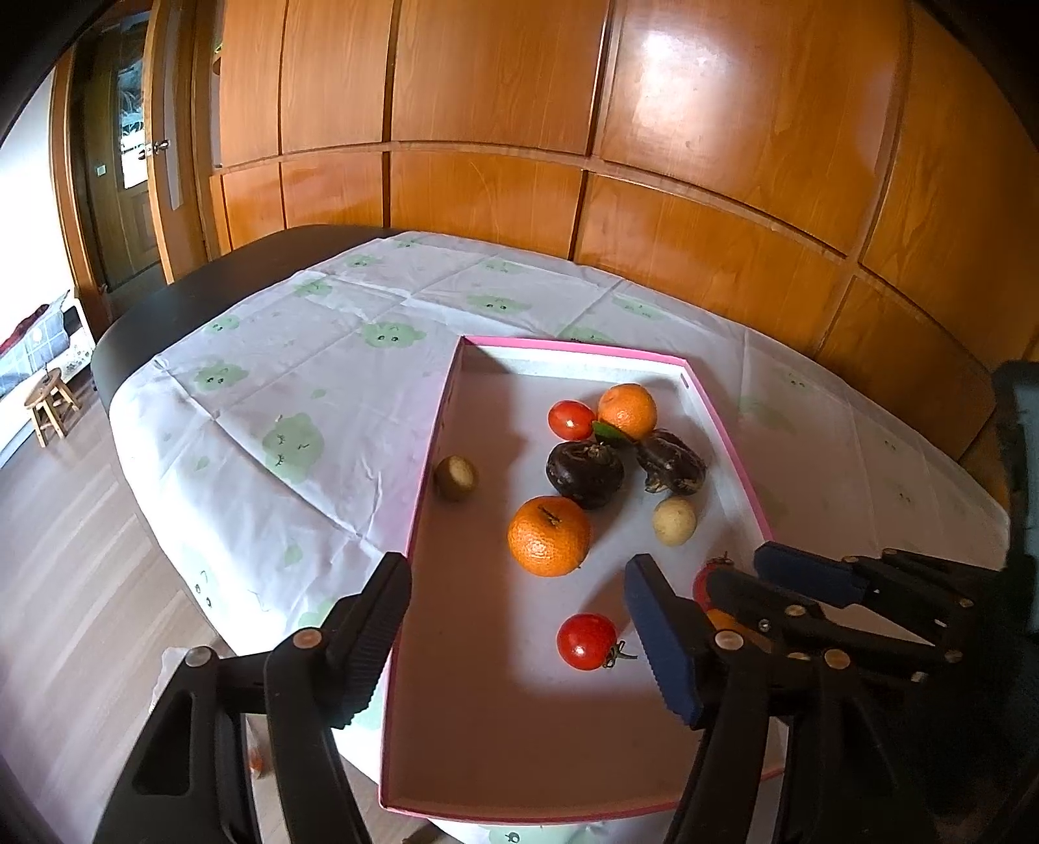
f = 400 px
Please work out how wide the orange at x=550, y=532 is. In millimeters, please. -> 38 millimeters.
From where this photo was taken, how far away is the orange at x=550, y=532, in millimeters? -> 172 millimeters.
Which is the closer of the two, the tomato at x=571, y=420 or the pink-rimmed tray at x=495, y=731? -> The pink-rimmed tray.
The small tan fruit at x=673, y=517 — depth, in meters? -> 0.20 meters.
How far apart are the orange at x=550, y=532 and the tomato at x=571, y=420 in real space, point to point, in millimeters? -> 97 millimeters.
